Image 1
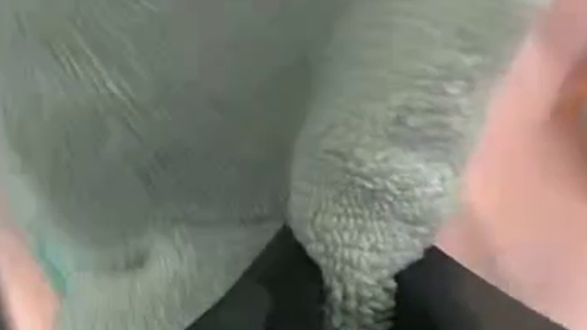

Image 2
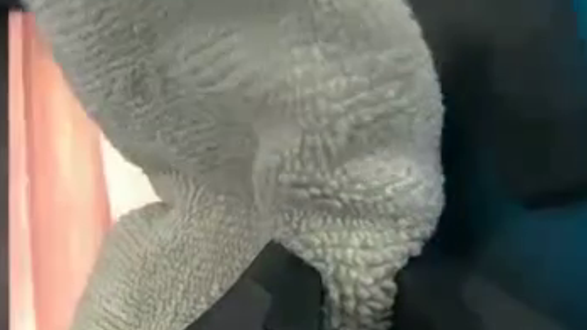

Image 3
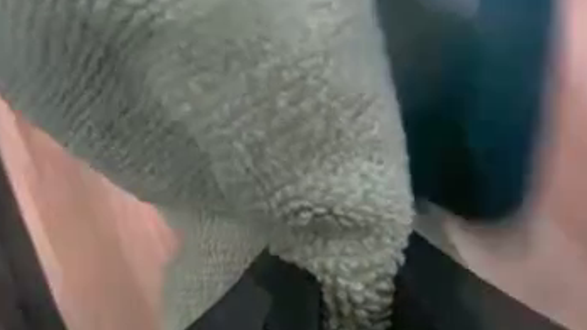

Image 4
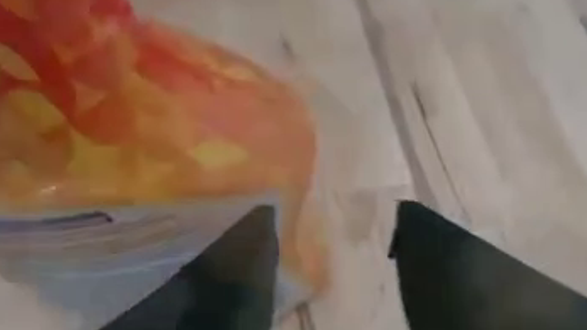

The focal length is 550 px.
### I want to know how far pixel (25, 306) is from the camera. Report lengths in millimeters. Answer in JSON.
{"estimate_mm": 265}

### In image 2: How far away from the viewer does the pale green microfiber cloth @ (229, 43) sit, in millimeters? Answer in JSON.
{"estimate_mm": 83}

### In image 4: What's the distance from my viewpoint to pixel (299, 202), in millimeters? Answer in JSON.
{"estimate_mm": 176}

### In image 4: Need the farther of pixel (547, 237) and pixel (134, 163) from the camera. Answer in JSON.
{"estimate": "pixel (547, 237)"}

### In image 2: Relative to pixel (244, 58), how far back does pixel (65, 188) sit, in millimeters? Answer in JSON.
{"estimate_mm": 224}

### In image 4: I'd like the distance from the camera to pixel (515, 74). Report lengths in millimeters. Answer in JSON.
{"estimate_mm": 321}

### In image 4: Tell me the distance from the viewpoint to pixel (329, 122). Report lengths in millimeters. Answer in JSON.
{"estimate_mm": 311}

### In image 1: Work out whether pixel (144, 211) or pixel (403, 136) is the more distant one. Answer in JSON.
{"estimate": "pixel (144, 211)"}

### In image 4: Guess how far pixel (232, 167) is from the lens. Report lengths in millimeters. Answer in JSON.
{"estimate_mm": 151}

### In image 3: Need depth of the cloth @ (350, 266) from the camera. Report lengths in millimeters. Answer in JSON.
{"estimate_mm": 79}

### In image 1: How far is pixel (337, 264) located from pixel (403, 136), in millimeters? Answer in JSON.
{"estimate_mm": 23}

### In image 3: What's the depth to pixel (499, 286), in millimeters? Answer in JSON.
{"estimate_mm": 214}

